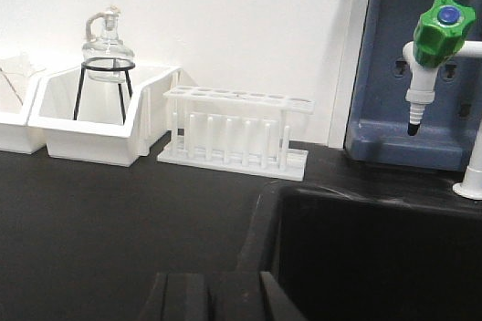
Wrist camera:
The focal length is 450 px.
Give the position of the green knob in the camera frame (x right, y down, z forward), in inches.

(8.6, -6.1, 17.3)

